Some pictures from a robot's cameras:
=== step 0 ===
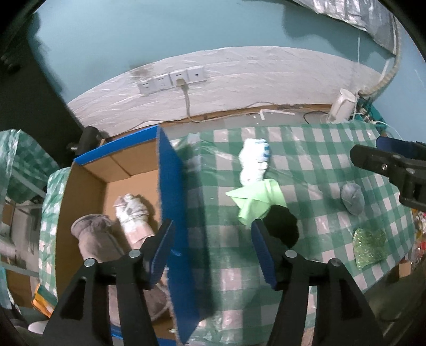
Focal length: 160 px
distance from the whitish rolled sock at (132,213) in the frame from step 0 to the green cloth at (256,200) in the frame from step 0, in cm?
20.3 centimetres
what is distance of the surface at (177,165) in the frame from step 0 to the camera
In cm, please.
29.5 centimetres
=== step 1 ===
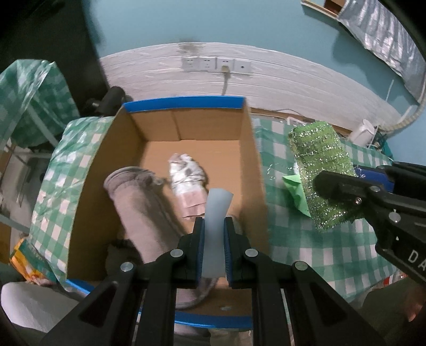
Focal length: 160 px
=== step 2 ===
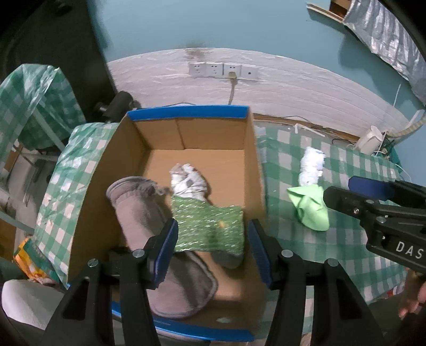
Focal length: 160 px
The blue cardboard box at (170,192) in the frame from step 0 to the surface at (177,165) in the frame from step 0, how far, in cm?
9.0 centimetres
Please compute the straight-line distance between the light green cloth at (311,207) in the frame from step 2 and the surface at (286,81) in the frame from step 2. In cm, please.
70.9 centimetres
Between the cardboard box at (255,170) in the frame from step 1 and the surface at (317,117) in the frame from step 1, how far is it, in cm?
97.5 centimetres
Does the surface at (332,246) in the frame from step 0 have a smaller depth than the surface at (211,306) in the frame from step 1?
no
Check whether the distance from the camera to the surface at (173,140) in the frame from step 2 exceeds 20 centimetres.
yes
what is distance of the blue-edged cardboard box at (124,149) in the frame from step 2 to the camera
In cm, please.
26.8 centimetres
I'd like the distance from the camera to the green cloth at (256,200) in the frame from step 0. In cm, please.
23.8 centimetres
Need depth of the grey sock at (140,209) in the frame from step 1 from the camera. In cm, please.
18.1 centimetres
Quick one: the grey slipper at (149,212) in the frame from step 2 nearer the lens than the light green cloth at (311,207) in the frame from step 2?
yes
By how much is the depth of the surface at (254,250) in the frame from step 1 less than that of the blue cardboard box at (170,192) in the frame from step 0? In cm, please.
13.8 centimetres
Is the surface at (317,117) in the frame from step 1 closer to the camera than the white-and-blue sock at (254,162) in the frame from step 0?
no
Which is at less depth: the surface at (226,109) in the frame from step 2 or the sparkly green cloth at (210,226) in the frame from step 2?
the sparkly green cloth at (210,226) in the frame from step 2
